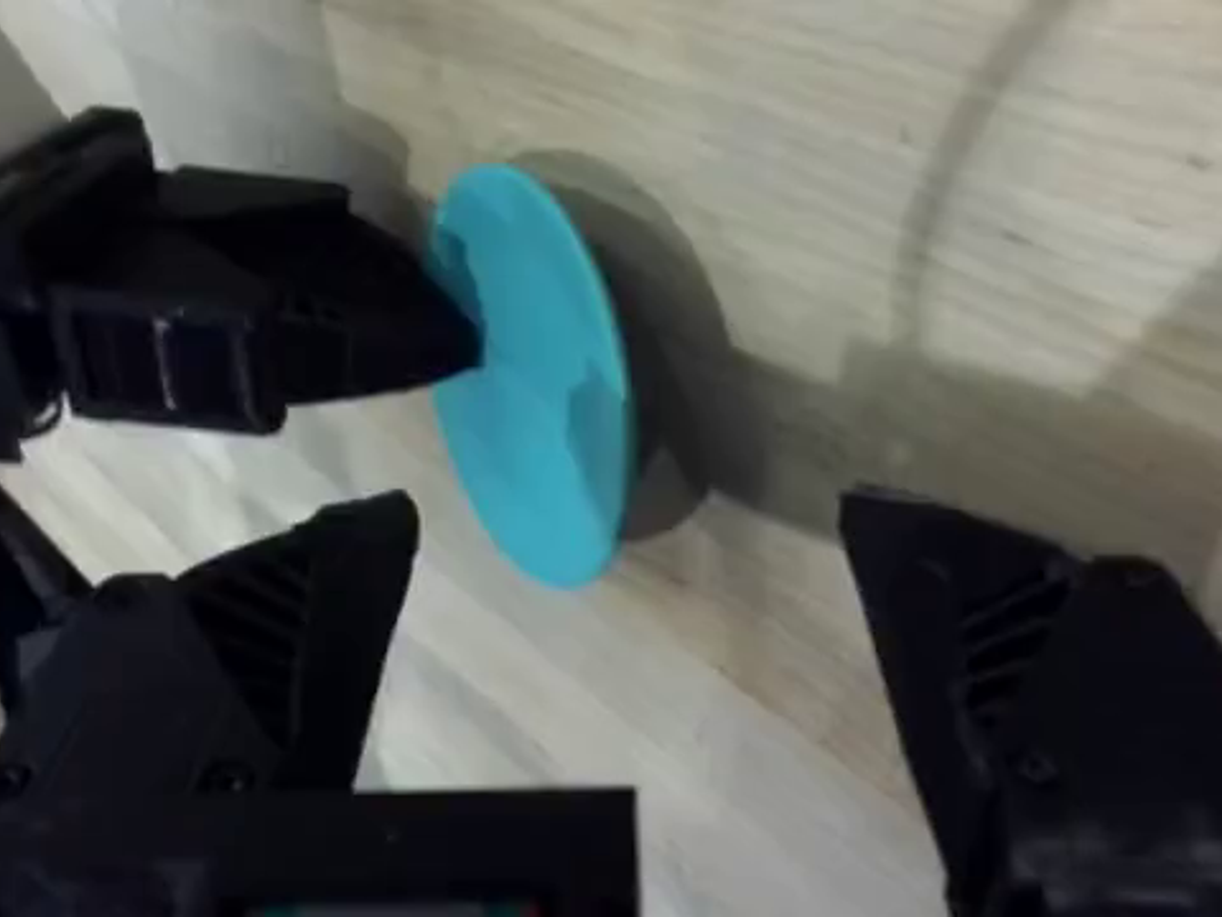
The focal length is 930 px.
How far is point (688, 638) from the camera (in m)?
0.28
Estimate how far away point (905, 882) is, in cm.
25.4
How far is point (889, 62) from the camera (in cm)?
18.1
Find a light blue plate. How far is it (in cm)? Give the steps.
Pixel: (535, 411)
Edge pixels: (491, 167), (567, 588)
Apparent size = sqrt((567 - 491)**2 + (588 - 167)**2) = 428 px
Physical size ~ 11.4 cm
Distance = focal length * physical size / apparent size = 930 * 11.4 / 428 = 24.8 cm
